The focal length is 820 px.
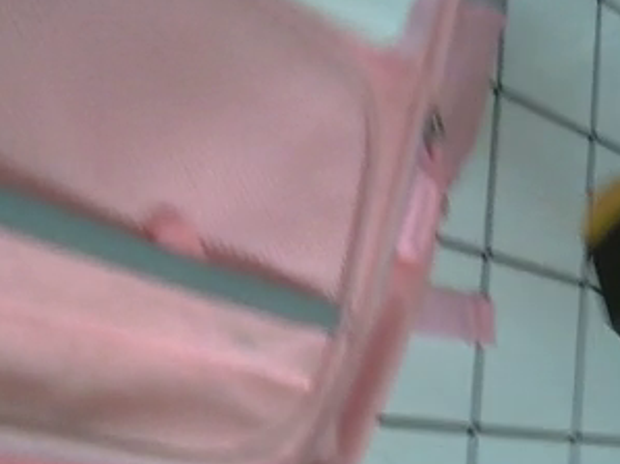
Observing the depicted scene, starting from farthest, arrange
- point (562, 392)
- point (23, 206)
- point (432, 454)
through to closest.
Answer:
point (562, 392) → point (432, 454) → point (23, 206)

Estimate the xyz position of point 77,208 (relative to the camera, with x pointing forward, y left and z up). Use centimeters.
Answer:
(21.1, 6.0, 0.6)

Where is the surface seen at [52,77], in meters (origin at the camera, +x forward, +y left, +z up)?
(0.211, 0.065, 0.039)

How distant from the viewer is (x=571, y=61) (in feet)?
1.797

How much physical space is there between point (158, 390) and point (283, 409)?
3.9 centimetres

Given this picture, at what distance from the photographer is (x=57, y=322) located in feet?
0.681

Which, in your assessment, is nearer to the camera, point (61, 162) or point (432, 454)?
point (61, 162)

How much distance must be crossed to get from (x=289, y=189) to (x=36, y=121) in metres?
0.075

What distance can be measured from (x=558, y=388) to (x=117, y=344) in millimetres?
363

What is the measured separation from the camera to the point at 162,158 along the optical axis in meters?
0.224

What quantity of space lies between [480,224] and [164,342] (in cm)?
28.9

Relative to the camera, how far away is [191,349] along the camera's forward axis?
22.4cm

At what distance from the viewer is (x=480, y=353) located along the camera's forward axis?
461 millimetres

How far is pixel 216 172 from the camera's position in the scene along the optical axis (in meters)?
0.232

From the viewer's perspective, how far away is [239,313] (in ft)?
0.758

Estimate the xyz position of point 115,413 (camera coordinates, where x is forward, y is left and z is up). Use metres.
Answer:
(0.217, 0.052, -0.049)

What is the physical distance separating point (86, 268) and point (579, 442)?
0.403m

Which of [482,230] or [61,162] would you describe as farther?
[482,230]

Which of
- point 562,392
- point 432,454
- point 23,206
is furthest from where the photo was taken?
point 562,392

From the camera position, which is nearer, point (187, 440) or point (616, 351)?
point (187, 440)

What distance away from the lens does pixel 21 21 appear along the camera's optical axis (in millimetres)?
209

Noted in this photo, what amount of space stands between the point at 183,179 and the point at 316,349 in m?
0.065

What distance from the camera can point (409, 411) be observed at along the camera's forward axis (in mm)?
422
